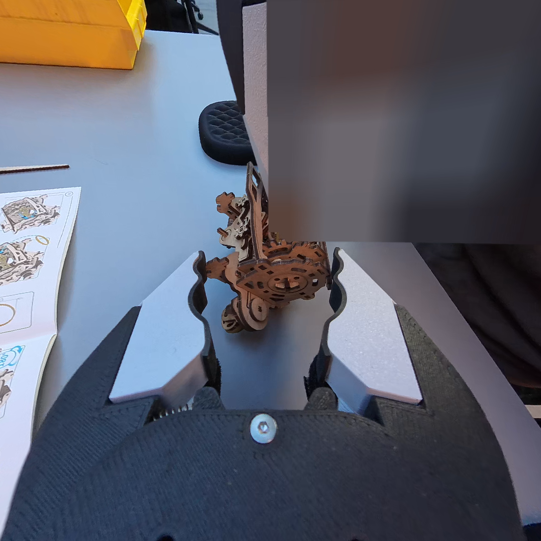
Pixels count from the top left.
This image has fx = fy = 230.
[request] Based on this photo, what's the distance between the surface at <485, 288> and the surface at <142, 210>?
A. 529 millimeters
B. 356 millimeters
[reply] B
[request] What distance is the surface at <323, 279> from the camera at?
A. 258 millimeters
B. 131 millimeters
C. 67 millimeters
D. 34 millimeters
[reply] B
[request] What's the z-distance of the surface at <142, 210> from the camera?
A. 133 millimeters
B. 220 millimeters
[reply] B
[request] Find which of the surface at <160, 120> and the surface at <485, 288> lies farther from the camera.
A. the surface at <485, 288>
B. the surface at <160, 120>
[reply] B
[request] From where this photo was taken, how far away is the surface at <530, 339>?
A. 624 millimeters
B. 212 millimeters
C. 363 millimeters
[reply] B
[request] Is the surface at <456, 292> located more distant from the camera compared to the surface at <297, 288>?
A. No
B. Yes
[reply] B
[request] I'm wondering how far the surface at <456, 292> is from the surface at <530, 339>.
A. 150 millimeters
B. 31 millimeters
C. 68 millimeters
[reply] C
